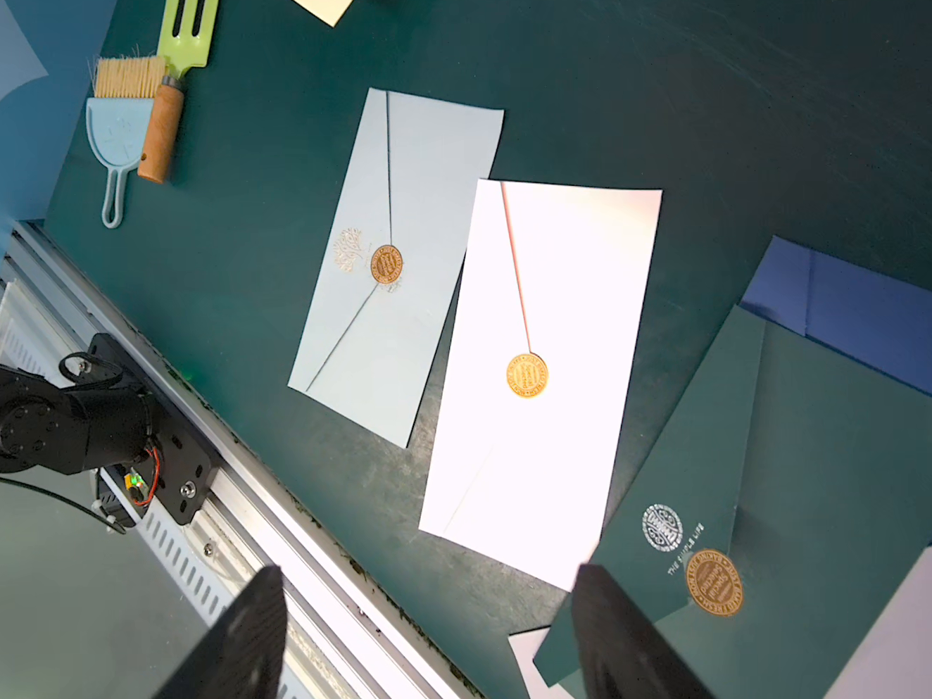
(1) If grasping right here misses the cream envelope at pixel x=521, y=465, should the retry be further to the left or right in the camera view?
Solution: Right.
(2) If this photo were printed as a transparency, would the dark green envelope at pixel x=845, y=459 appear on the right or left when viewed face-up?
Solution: Right.
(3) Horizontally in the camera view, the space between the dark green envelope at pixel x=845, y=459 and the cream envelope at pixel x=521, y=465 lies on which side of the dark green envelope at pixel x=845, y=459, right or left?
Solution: Left.
